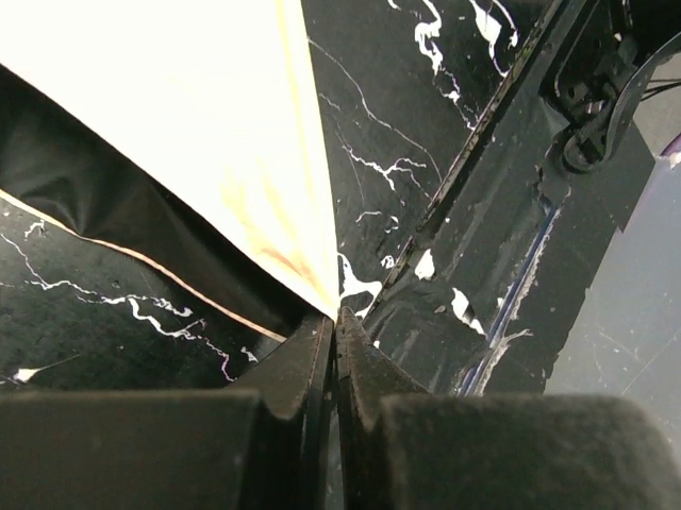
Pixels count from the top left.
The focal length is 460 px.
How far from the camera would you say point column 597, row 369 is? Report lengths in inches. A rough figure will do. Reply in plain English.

Close to 12 inches.

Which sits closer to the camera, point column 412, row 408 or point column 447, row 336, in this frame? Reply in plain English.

point column 412, row 408

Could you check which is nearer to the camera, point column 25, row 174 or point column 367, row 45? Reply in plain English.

Point column 25, row 174 is nearer.

